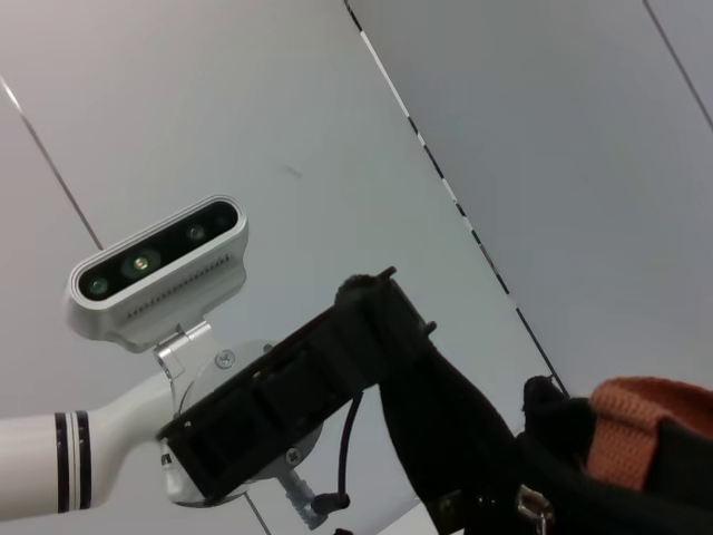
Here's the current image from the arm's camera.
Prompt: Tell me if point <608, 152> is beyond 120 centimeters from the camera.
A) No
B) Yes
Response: A

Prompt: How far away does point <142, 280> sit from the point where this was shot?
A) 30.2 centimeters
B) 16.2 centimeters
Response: A

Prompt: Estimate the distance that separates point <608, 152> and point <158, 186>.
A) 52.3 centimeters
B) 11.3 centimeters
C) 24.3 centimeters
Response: A

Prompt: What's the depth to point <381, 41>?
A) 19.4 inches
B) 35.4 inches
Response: B

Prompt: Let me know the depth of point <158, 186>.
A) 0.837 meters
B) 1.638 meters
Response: A

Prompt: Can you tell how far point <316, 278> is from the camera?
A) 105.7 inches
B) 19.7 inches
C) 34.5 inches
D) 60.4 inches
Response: C

